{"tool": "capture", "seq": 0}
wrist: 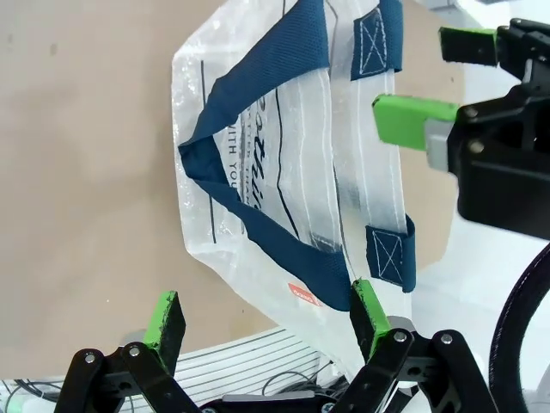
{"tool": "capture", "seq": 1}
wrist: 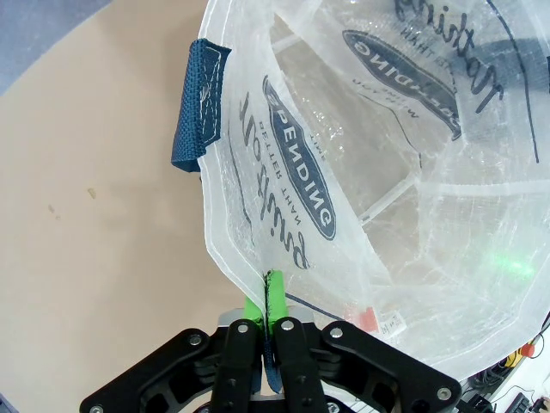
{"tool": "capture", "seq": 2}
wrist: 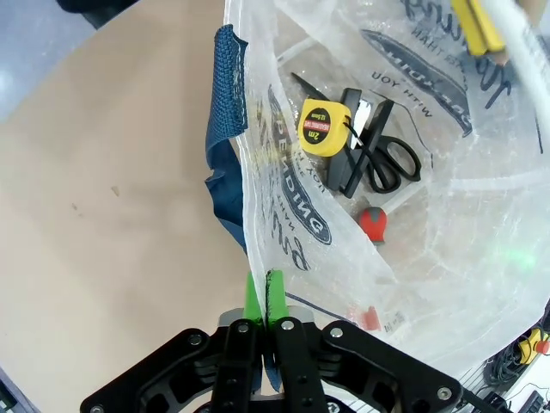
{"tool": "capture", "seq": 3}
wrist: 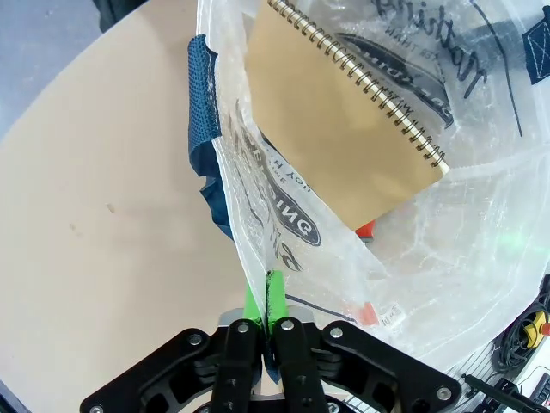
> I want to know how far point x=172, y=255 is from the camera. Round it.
0.35 meters
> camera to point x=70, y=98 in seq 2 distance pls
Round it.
0.31 meters
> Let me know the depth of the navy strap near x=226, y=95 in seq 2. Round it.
0.12 meters
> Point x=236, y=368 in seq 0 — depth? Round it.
0.66 meters
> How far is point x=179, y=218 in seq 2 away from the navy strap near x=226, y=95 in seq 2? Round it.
0.24 meters
